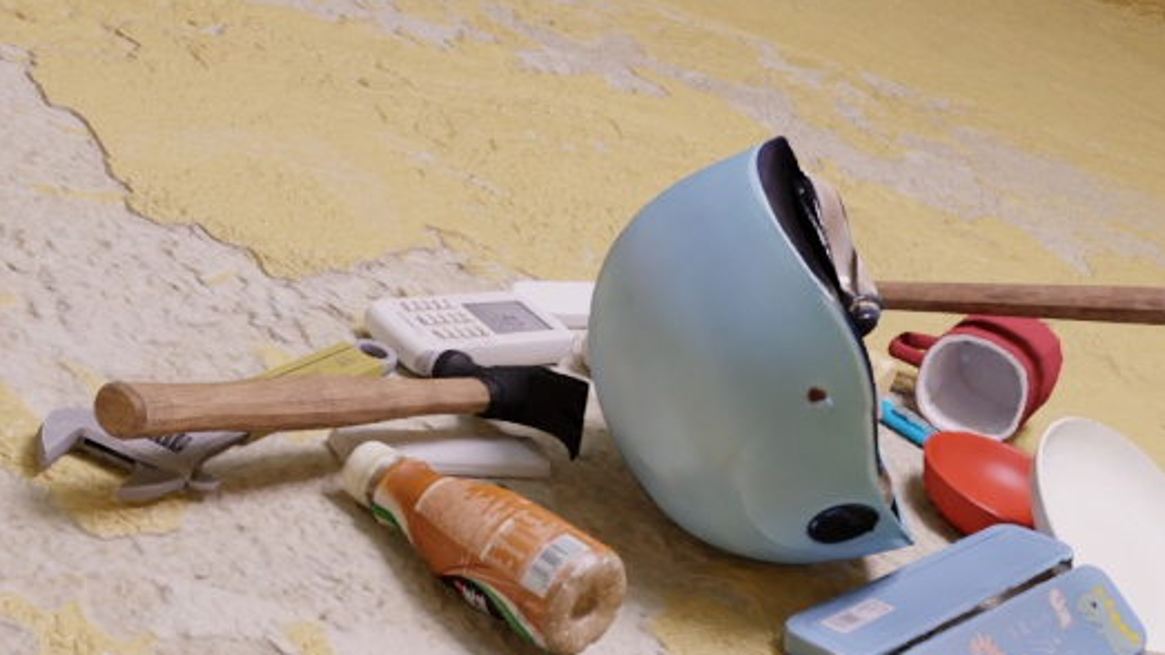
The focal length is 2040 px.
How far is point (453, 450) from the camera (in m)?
1.135
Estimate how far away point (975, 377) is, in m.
1.460
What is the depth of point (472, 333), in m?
1.262
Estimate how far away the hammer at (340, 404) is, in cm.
106.4
